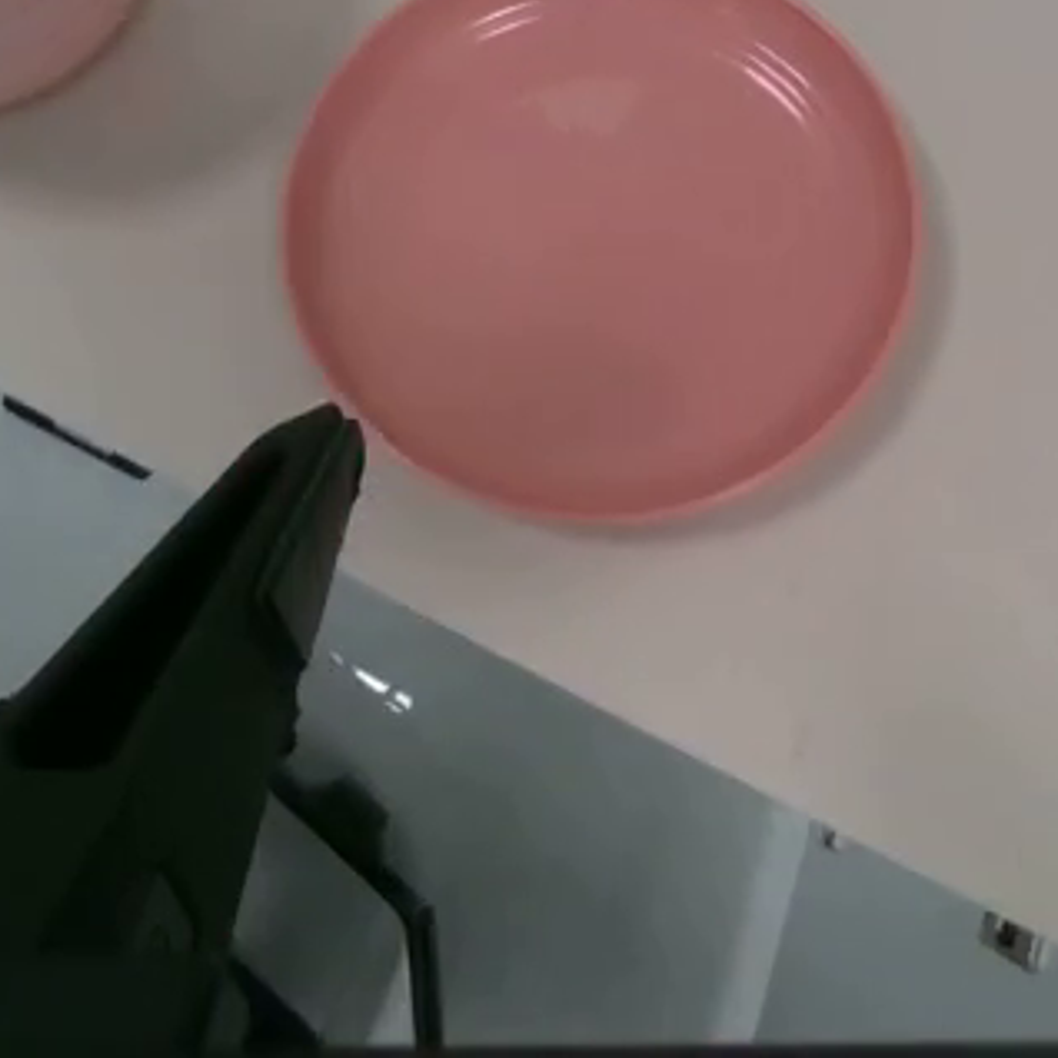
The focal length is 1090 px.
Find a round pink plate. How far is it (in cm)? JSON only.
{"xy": [603, 187], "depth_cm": 31.3}
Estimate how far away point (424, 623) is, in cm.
28.9
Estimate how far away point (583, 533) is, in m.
0.29
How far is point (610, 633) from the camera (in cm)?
28.4
